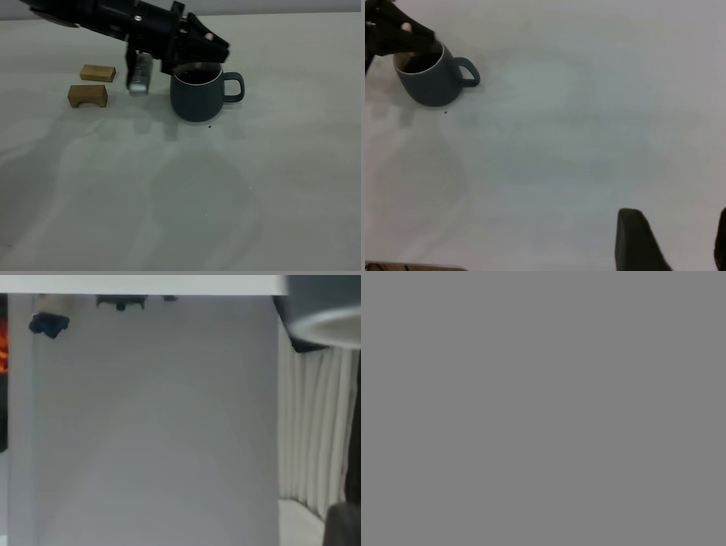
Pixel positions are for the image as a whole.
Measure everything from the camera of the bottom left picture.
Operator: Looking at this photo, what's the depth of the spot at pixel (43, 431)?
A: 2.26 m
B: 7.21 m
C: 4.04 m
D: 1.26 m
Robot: D
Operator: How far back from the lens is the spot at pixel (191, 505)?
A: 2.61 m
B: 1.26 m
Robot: B
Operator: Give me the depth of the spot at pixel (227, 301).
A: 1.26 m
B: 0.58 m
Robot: A
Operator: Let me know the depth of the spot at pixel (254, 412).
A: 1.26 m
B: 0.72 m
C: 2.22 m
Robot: A
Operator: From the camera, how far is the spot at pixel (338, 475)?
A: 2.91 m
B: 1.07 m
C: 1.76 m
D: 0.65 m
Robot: B
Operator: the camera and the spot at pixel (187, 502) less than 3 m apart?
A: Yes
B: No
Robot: A
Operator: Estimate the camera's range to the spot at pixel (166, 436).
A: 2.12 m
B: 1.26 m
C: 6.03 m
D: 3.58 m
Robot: B
